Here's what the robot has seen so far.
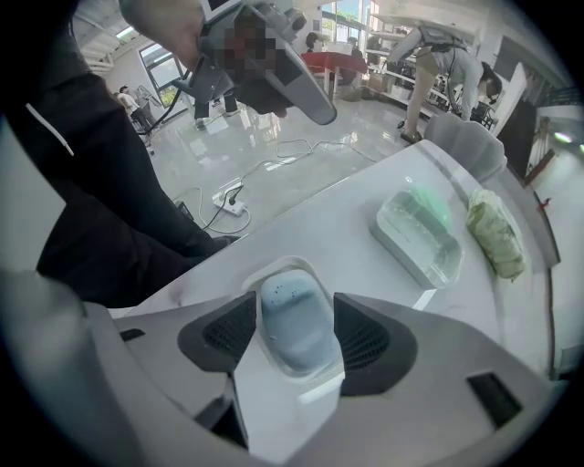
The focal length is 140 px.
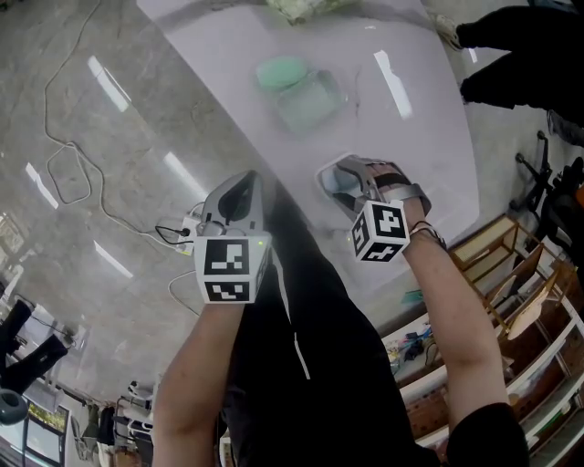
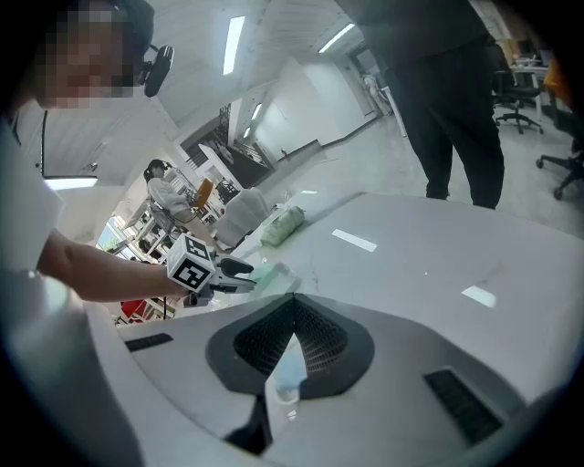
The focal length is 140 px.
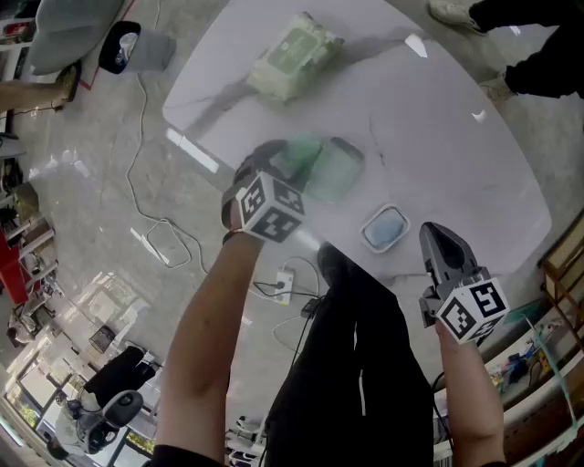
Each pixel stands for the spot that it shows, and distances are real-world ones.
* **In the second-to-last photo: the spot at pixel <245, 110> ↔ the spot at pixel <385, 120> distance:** 440.6 centimetres
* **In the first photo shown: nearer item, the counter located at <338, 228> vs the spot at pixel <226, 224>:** The counter located at <338, 228>
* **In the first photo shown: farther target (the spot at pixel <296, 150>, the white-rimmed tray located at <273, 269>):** The spot at pixel <296, 150>
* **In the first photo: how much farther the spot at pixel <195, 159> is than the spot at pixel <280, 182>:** 26.6 centimetres
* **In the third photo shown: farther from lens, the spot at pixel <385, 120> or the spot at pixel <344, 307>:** The spot at pixel <385, 120>
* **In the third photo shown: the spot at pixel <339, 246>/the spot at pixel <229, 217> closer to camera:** The spot at pixel <339, 246>
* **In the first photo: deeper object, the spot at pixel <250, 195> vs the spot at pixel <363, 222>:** The spot at pixel <250, 195>
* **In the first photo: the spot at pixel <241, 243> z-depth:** 16.2 centimetres
